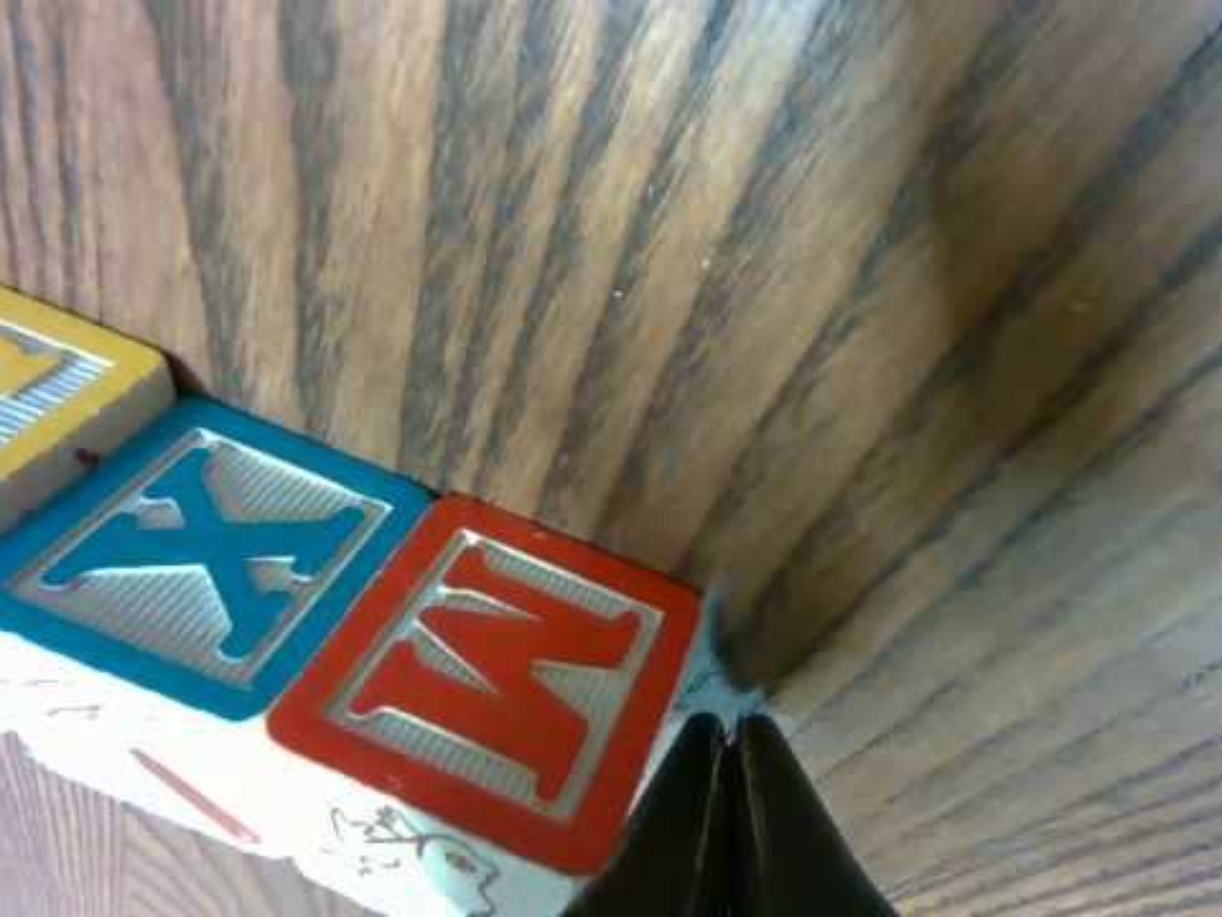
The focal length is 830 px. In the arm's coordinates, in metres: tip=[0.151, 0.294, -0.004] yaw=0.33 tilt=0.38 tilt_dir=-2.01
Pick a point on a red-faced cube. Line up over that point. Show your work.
Red-faced cube: at (479, 696)
Going straight down, the gripper lands at: (734, 717)
Error right in the image ≈ -0.019 m
Error up in the image ≈ 0.024 m
Image right, in the arm's axes = (cos(yaw), sin(yaw)) = (cos(0.33), sin(0.33)) = (0.946, 0.324)
Image up, in the arm's axes = (-sin(yaw), cos(yaw)) = (-0.324, 0.946)
Move = error right * image right + error up * image up = -0.019 * (0.946, 0.324) + 0.024 * (-0.324, 0.946) = (-0.026, 0.017) m
Target = tip + move = (0.151, 0.294) + (-0.026, 0.017) = (0.125, 0.311) m
Distance to move = sqrt((-0.026)^2 + 0.017^2) = 0.031 m
Lined up to begin with (within 0.02 m)? 0.031 >= 0.02, so no
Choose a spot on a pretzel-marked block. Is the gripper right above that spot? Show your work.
Pretzel-marked block: at (44, 385)
Going straight down, the gripper lands at: (734, 717)
Error right in the image ≈ -0.067 m
Error up in the image ≈ 0.042 m
Image right, in the arm's axes = (cos(yaw), sin(yaw)) = (cos(0.33), sin(0.33)) = (0.946, 0.324)
Image up, in the arm's axes = (-sin(yaw), cos(yaw)) = (-0.324, 0.946)
Move = error right * image right + error up * image up = -0.067 * (0.946, 0.324) + 0.042 * (-0.324, 0.946) = (-0.077, 0.018) m
Target = tip + move = (0.151, 0.294) + (-0.077, 0.018) = (0.074, 0.312) m
Distance to move = sqrt((-0.077)^2 + 0.018^2) = 0.079 m
Lined up (within 0.02 m)? 0.079 >= 0.02, so no
